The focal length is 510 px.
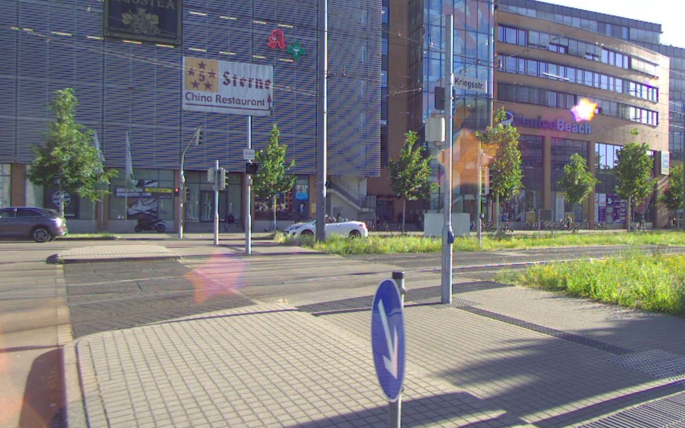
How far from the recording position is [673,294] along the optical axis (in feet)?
23.1

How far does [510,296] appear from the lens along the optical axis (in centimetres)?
848

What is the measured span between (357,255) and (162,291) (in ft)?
27.3

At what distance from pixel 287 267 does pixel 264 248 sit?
5089 millimetres

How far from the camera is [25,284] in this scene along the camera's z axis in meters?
9.81

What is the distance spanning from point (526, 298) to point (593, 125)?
61.1 m

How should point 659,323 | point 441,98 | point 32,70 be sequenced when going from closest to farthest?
point 659,323 → point 441,98 → point 32,70

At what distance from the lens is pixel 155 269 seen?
40.5 ft

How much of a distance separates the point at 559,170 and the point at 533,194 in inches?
414

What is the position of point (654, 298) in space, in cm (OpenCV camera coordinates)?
(485, 127, 767)

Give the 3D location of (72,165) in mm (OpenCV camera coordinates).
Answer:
(-15415, -2678, 29849)

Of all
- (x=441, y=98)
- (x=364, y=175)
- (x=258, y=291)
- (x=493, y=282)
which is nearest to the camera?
(x=441, y=98)

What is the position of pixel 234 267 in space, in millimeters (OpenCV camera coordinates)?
(-2663, 1287, 12830)

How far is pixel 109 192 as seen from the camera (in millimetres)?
38928

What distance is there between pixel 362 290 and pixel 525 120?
52856 millimetres

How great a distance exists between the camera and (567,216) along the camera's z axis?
5494 cm

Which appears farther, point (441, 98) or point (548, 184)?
point (548, 184)

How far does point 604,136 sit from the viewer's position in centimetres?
6234

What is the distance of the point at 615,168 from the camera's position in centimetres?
3207

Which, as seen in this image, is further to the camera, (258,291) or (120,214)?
(120,214)

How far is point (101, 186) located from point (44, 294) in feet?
107

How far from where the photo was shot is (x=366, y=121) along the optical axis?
44.4 meters

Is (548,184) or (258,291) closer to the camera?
(258,291)
